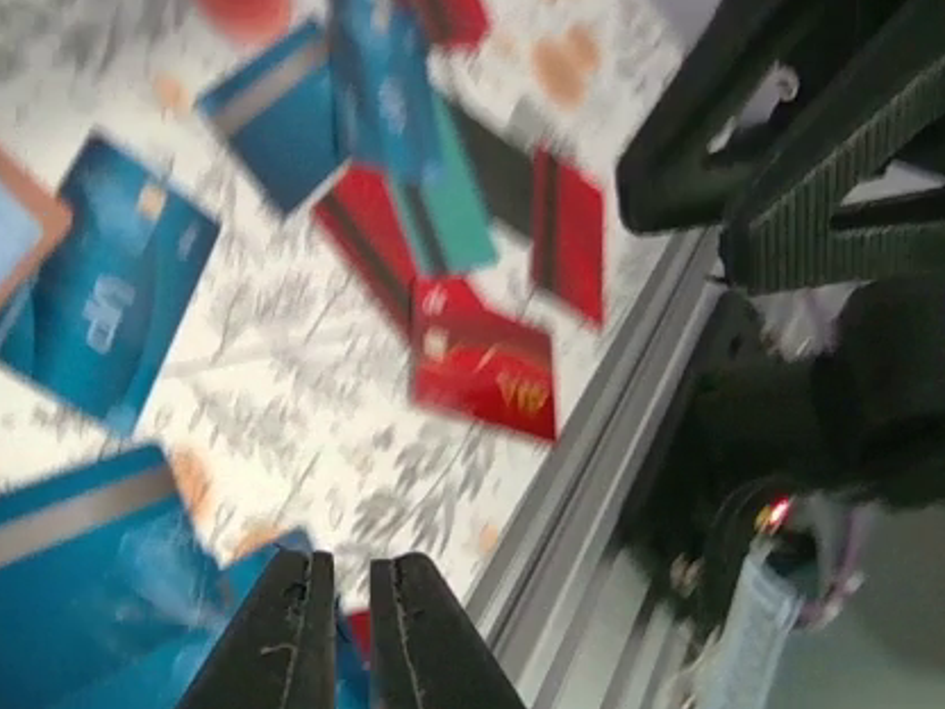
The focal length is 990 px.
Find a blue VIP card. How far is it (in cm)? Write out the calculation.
Position in the image: (116, 280)
Endpoints: (53, 255), (178, 323)
Span in the image = √((178 - 53)² + (323 - 255)²) = 142 px
True span ≈ 4.4 cm
Distance from the camera = focal length × true span / span in the image = 990 × 4.4 / 142 = 30.7 cm
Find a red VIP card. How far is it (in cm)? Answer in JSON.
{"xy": [571, 205], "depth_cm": 48.0}
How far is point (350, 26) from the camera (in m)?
0.414
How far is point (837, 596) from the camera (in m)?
0.495
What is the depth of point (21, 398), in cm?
26.9
